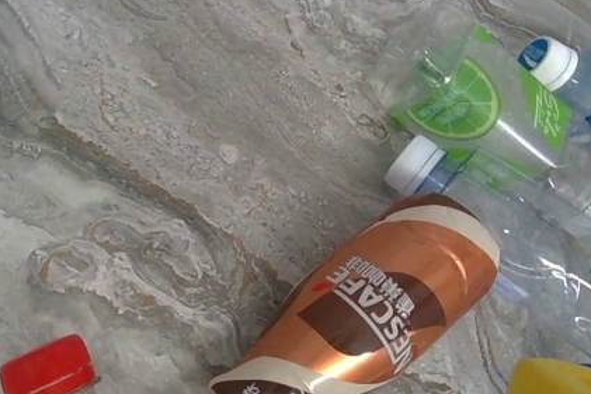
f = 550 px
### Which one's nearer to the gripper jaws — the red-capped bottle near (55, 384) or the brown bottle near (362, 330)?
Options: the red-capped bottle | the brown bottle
the red-capped bottle

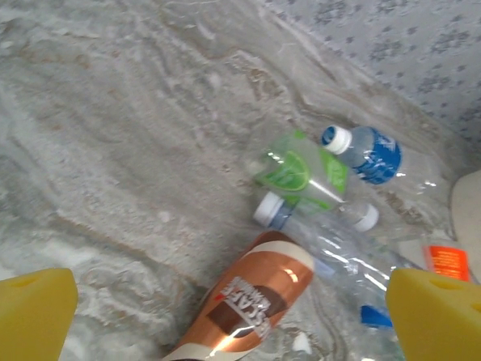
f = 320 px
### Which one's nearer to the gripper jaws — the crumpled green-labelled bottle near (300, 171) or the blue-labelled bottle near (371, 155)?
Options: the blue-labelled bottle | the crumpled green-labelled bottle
the crumpled green-labelled bottle

